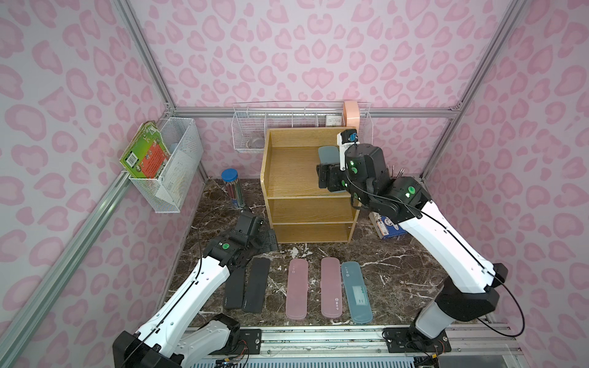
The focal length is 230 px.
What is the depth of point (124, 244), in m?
0.731
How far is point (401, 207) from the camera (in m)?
0.415
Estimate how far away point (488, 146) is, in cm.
85.6
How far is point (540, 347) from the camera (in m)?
0.673
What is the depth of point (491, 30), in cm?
77.0
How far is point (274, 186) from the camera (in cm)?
76.2
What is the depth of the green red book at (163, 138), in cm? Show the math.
Edges: (155, 121), (171, 154)
Real span: about 13.0 cm
Span in the image = sqrt((171 - 155)^2 + (154 - 121)^2) = 37 px
Distance from the camera = focal length * real span / span in the image = 230 * 13.0 / 37 = 80.8 cm
